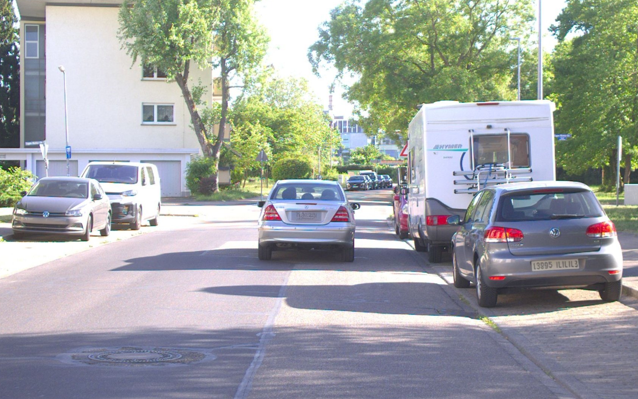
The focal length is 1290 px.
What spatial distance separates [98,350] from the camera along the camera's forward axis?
37.4 feet

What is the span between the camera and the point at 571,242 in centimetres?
1511

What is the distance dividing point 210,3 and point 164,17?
2830 mm

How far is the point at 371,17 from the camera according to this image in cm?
7083

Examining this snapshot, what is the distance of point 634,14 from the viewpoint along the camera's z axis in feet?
229

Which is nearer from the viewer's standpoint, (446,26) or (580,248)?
(580,248)

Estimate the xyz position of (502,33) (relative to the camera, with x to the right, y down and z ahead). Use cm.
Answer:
(1021, -916, 7182)

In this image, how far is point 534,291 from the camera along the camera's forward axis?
50.4 ft

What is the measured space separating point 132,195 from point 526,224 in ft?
68.9

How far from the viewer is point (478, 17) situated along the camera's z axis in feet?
248

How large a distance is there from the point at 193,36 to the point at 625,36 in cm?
2422

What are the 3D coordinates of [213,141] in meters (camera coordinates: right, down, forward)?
(-6.40, -3.50, 78.47)

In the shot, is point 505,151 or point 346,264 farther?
point 505,151

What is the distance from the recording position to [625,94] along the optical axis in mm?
70053

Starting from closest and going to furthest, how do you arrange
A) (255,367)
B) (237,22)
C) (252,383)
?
(252,383) < (255,367) < (237,22)

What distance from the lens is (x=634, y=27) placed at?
7284cm

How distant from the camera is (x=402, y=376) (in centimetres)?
1017

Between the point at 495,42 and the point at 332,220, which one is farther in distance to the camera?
the point at 495,42

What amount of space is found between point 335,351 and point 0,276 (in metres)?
9.64

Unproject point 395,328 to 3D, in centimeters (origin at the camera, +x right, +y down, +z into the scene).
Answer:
(79, 133, 1342)

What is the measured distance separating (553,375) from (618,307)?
506cm

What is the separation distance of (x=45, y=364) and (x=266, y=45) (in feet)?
220

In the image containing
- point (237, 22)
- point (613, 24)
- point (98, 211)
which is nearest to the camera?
point (98, 211)
